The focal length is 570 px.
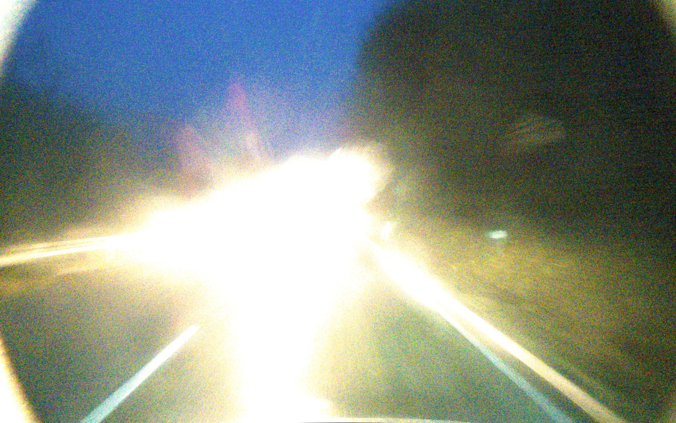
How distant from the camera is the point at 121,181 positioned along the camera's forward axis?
32392 millimetres

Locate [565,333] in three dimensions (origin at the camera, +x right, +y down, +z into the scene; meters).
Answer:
(2.58, 1.39, 6.59)

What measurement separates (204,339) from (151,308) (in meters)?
2.31

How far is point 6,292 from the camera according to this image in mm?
9619

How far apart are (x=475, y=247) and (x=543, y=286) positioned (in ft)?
17.1

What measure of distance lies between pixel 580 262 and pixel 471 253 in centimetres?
493

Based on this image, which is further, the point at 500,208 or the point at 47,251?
the point at 500,208

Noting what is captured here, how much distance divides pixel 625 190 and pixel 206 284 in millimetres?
8370

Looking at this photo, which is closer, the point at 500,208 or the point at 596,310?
the point at 596,310

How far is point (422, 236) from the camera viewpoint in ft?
75.3

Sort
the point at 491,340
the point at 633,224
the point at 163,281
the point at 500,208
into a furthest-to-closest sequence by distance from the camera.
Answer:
the point at 500,208 > the point at 163,281 > the point at 633,224 > the point at 491,340

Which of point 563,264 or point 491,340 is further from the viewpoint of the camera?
point 563,264

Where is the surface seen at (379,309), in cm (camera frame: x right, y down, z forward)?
(55, 147, 865)

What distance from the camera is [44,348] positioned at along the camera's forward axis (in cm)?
608

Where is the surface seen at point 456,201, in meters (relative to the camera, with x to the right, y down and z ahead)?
(5.35, -0.30, 26.95)

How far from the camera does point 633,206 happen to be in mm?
10484

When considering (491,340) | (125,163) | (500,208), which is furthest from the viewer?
(125,163)

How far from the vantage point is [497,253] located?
41.4 feet

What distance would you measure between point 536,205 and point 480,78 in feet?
31.9

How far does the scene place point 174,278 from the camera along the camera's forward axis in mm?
12198

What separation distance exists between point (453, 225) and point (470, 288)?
9.86m

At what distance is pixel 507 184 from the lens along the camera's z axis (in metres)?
18.4

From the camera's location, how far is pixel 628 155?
11955 mm
